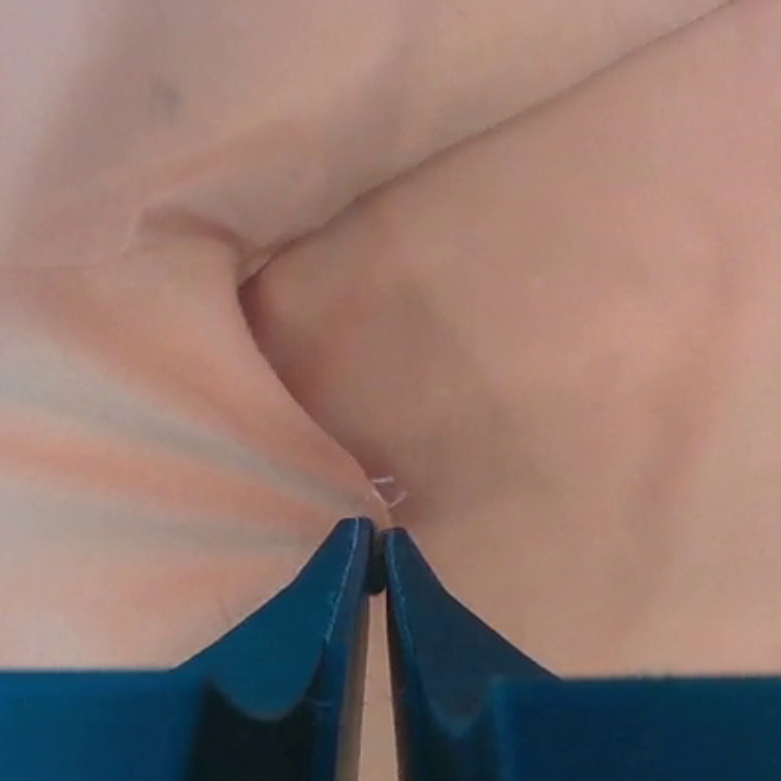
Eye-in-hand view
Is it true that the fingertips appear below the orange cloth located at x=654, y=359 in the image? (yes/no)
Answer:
Yes.
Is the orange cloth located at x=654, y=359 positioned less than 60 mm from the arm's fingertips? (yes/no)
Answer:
No.
